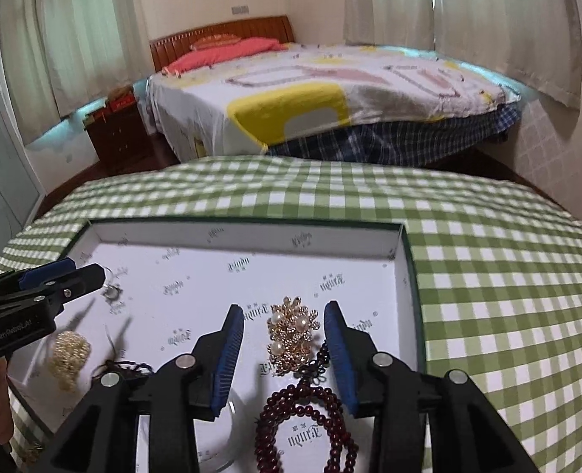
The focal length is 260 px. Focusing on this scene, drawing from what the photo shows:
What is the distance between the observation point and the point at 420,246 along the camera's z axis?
208mm

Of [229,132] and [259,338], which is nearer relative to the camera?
[259,338]

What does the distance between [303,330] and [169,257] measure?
0.150 metres

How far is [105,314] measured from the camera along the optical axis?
184mm

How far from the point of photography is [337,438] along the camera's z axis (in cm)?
10.4

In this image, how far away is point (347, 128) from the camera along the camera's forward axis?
1.486 ft

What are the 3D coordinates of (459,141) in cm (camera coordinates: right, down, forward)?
(58.5, -33.6, 72.2)

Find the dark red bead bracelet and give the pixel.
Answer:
(306, 436)

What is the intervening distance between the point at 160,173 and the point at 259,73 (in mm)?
434

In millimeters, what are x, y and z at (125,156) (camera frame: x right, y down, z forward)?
(-1309, -661, 1708)

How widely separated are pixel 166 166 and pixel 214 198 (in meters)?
1.588

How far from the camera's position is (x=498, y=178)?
110.0cm

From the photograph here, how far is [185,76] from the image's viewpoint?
121.0cm

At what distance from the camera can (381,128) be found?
498mm

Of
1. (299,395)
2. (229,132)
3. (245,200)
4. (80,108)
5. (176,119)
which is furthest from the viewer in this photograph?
(80,108)

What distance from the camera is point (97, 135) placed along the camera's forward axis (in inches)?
57.83

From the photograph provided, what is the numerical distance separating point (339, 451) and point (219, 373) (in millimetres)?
87

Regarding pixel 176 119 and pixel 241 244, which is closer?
pixel 241 244
